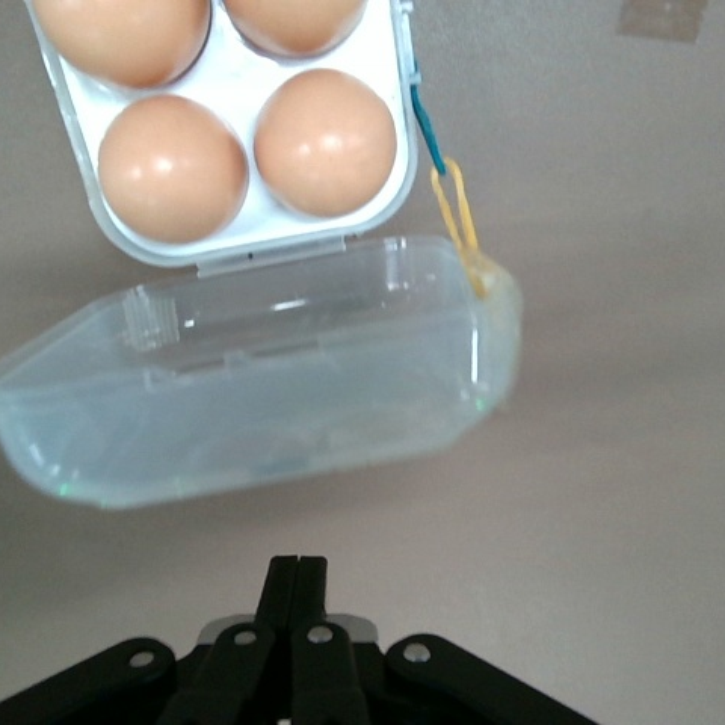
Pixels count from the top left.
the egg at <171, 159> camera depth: 157 millimeters
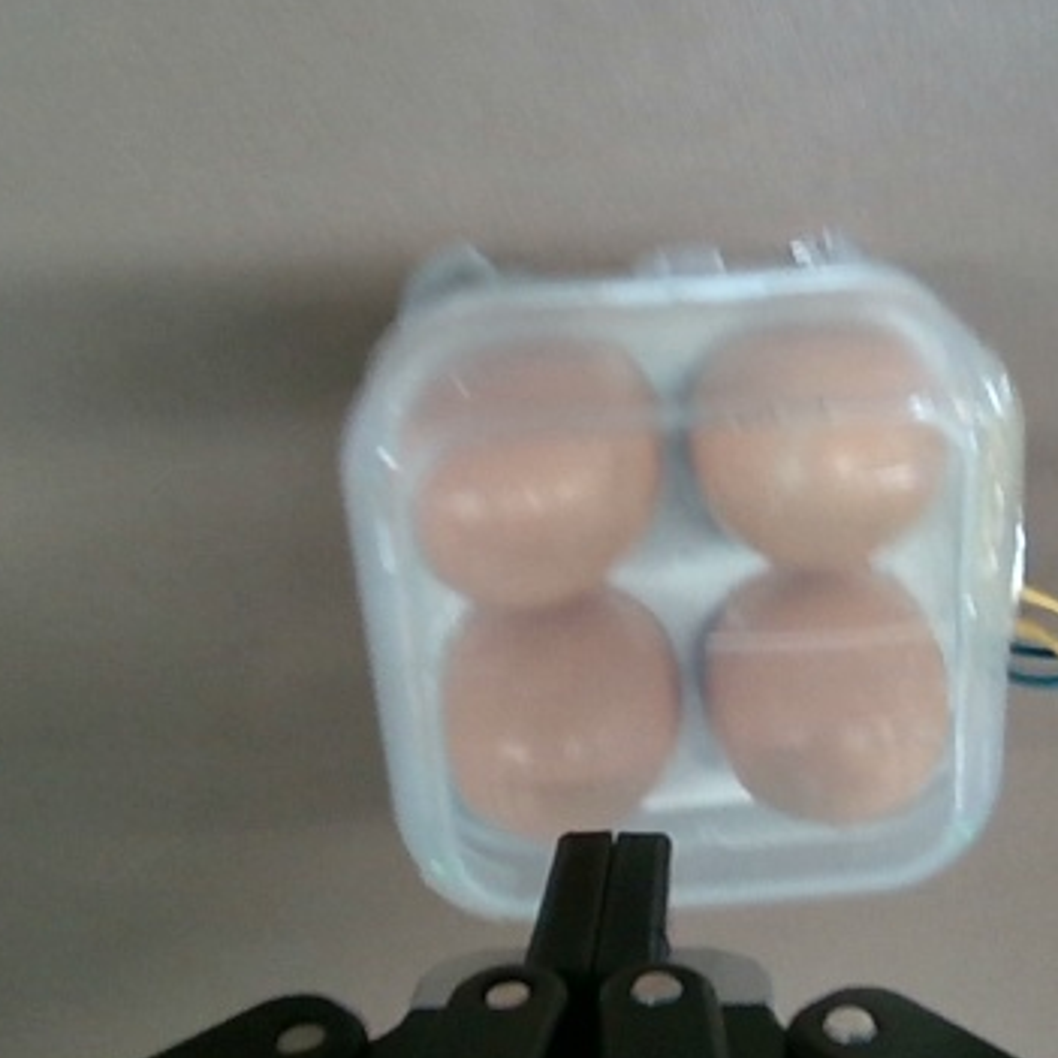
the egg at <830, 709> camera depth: 189 millimeters
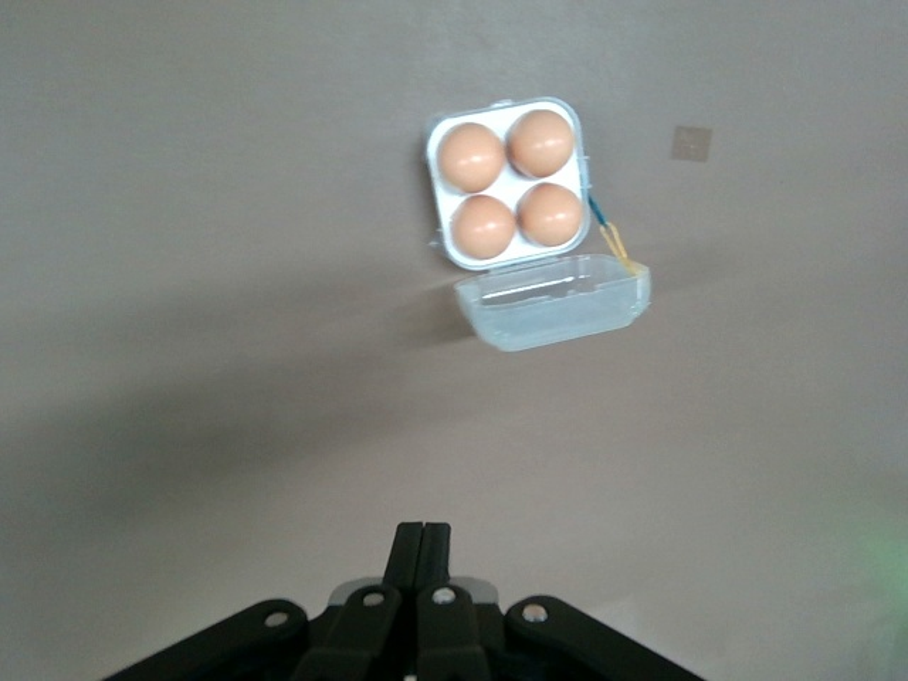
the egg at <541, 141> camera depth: 337 millimeters
